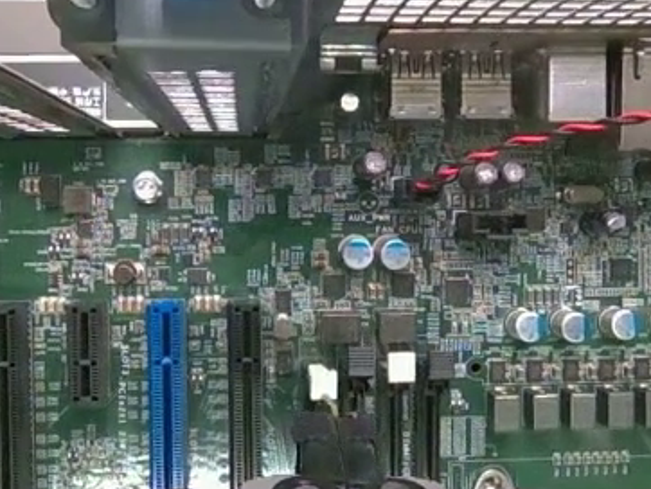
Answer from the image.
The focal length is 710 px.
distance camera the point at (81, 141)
Depth: 0.183 m.
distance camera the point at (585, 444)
Depth: 0.204 m.
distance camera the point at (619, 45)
Depth: 0.166 m.
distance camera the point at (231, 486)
Depth: 0.191 m.
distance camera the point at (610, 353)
Depth: 0.203 m.
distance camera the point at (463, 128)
Depth: 0.188 m.
